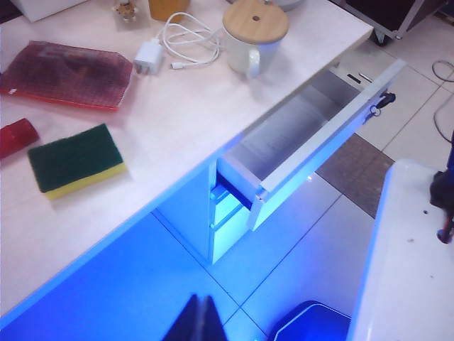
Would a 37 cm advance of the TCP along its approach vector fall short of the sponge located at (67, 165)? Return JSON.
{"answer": false}
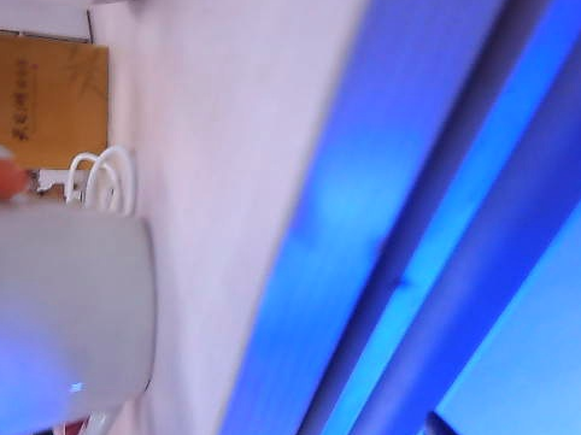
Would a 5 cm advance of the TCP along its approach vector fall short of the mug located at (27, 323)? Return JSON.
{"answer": true}
